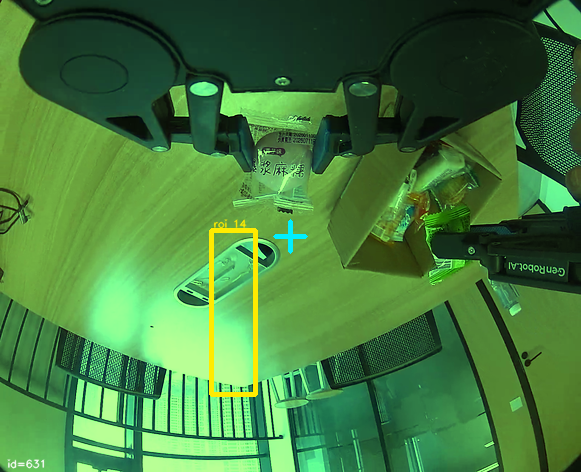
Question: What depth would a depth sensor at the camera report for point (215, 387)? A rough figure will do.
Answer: 1.9 m

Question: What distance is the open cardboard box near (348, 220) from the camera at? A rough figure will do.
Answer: 0.3 m

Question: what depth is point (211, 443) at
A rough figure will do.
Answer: 1.7 m

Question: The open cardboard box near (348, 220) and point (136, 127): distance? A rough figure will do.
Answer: 0.3 m

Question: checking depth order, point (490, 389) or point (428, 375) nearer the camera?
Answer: point (490, 389)

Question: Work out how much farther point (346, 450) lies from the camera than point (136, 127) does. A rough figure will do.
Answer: 1.6 m

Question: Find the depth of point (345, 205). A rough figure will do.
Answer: 0.4 m

